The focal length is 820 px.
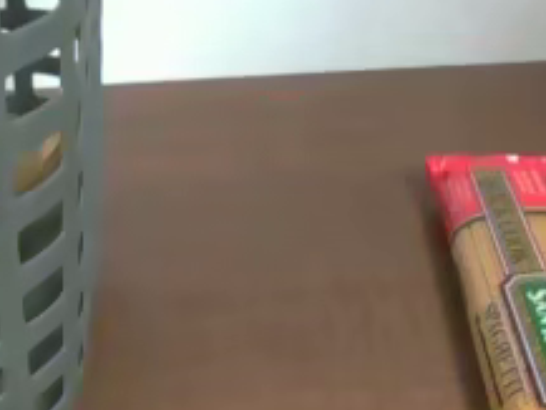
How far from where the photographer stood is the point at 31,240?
0.776 feet

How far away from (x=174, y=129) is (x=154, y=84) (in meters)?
0.08

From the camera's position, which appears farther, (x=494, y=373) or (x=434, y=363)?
(x=434, y=363)

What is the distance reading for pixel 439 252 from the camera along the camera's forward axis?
43.0 centimetres

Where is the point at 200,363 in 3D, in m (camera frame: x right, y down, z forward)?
(-0.032, 0.069, 0.350)

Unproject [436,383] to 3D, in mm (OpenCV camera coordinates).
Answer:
(66, 74, 347)

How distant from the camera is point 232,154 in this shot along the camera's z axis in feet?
1.68

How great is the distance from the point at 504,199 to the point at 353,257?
7.7 centimetres

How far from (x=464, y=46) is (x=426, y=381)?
360 mm

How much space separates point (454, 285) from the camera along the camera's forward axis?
0.41 meters

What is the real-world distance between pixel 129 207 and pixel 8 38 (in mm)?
279

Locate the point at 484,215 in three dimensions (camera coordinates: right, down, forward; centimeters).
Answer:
(9.9, 0.5, 40.8)

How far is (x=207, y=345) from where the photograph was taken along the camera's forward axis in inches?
14.17

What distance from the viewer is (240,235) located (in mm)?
438

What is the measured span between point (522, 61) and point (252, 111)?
0.730 ft

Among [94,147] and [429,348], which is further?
[429,348]

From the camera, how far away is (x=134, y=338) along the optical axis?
36.1cm

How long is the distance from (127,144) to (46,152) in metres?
0.29

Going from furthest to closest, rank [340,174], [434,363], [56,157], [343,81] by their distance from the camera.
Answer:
[343,81] > [340,174] > [434,363] > [56,157]

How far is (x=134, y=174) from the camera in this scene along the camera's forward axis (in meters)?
0.49

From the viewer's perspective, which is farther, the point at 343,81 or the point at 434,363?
the point at 343,81

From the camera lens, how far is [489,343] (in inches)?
13.45

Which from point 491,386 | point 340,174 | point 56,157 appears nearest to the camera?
point 56,157
